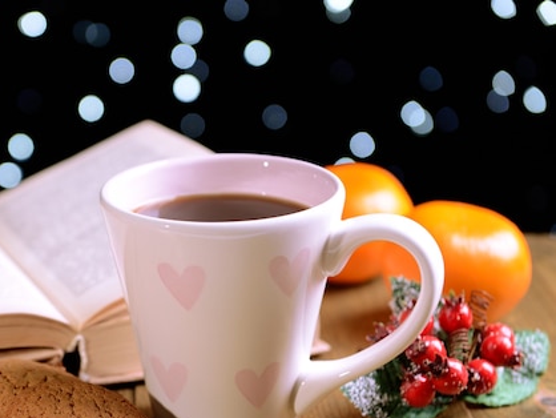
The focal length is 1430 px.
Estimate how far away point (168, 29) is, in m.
0.85
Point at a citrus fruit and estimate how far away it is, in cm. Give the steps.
Pixel: (471, 253)
Opposite edges: (386, 244), (531, 277)
Size in pixels = √((531 - 386)² + (277 - 244)²) = 149 px
Physical size ≈ 6.7 cm
Depth = focal length × physical size / size in pixels = 1430 × 6.7 / 149 = 64.3 cm
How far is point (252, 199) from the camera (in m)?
0.58
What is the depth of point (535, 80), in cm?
82.2
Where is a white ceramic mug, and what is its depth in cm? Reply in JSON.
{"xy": [245, 294], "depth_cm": 53.5}
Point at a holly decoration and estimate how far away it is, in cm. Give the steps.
Pixel: (448, 362)
Opposite edges: (342, 386), (547, 341)
Size in pixels = √((547 - 342)² + (386 - 341)²) = 210 px
Physical size ≈ 8.7 cm
Depth = focal length × physical size / size in pixels = 1430 × 8.7 / 210 = 59.2 cm
